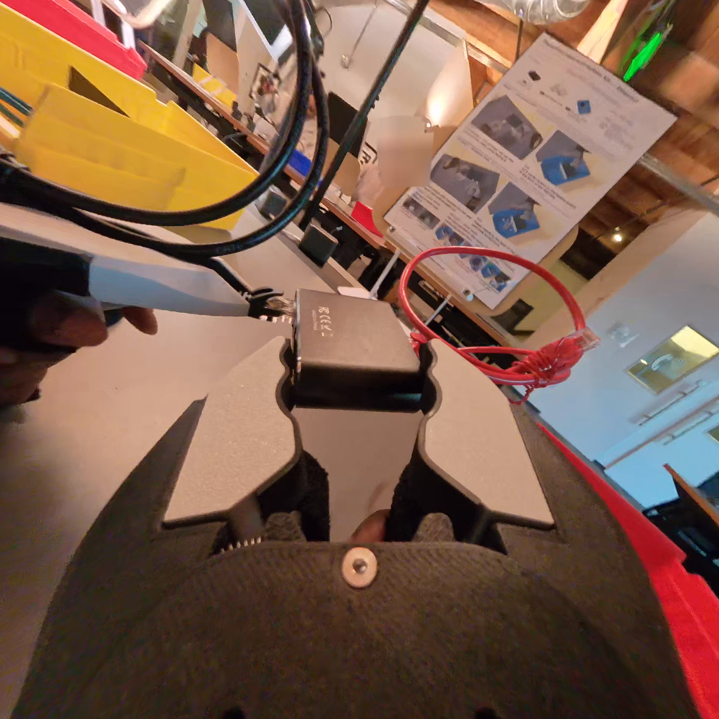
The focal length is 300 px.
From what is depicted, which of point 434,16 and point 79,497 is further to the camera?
point 434,16

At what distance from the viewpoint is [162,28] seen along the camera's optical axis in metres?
4.410

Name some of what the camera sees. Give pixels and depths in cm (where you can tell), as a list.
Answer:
- bench (117, 389): 19.8 cm
- black cord (268, 305)
- black switch (352, 342): 12.6 cm

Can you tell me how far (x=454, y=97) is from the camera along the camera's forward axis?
469.2 centimetres

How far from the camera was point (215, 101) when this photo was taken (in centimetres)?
215.0

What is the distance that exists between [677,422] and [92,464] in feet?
18.256

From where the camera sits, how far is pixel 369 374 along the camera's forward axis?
115 millimetres

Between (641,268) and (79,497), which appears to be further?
(641,268)

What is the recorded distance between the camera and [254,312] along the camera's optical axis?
143 mm

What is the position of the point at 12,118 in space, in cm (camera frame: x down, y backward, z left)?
(-21.8, -27.3, 31.4)

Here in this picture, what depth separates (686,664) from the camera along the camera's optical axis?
0.279 meters

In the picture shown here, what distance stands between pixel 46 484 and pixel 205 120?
10.007 feet

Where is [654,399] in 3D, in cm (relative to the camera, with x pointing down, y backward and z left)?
(51.1, -386.2, -378.1)

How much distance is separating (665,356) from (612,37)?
11.648ft

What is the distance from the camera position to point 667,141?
12.188ft

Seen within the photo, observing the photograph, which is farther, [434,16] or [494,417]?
[434,16]

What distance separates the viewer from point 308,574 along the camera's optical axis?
49 millimetres

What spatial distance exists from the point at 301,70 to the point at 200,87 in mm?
3099
